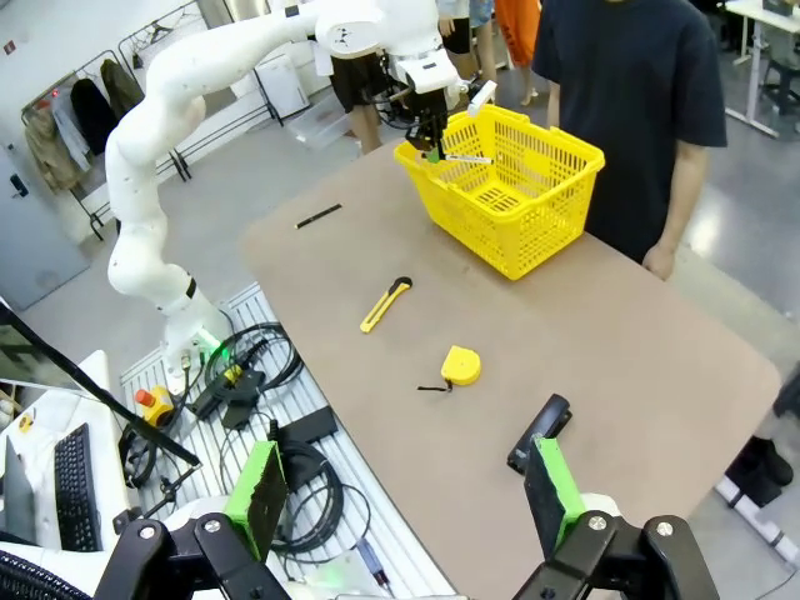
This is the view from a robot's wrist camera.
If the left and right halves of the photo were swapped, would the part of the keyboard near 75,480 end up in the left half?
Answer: no
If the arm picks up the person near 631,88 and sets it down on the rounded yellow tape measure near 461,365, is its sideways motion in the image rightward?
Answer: no
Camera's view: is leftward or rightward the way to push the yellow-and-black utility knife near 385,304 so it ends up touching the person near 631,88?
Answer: rightward
